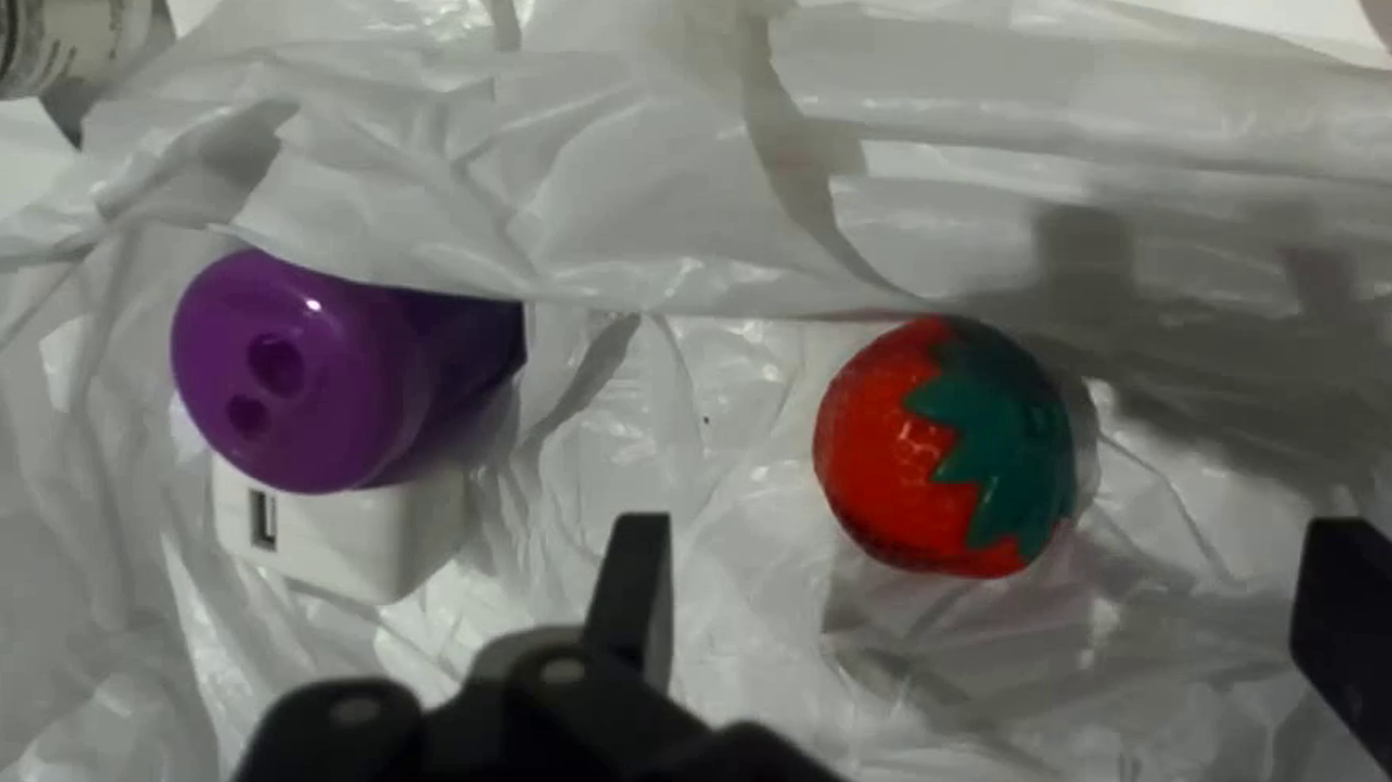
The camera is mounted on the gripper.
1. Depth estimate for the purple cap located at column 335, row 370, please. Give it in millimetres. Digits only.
201
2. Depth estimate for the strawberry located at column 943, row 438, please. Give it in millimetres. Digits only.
184
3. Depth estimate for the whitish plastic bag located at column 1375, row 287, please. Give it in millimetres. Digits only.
166
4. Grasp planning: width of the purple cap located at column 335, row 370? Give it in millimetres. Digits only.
55
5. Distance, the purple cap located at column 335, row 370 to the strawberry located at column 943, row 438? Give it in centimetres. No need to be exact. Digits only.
10
